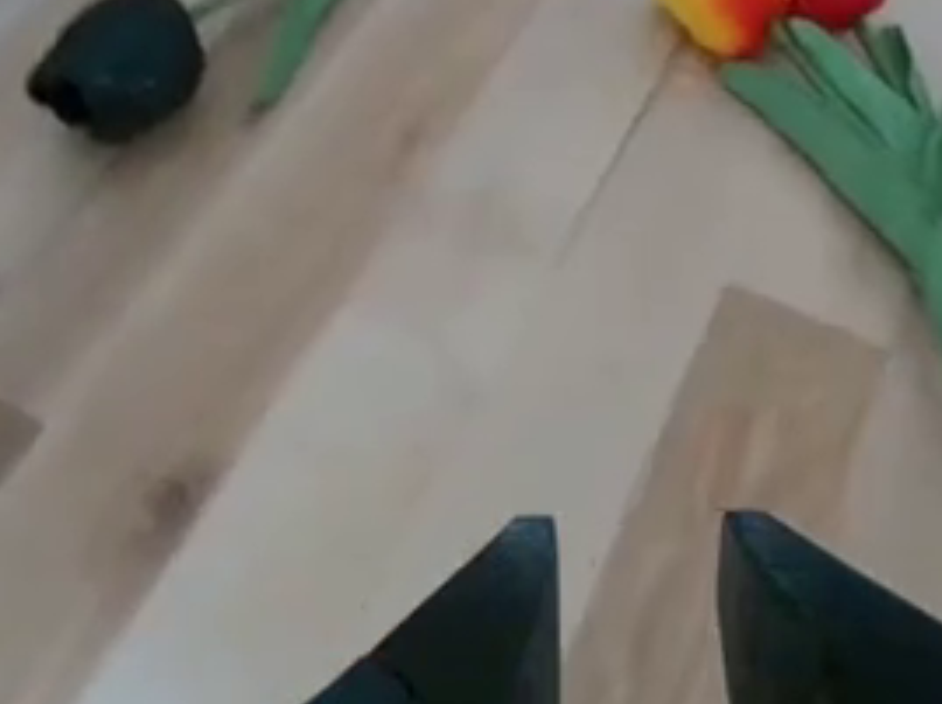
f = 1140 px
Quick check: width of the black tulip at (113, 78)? About 4.4 centimeters, judging by the image.
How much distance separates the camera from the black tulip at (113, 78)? It's roughly 28.5 centimeters from the lens.
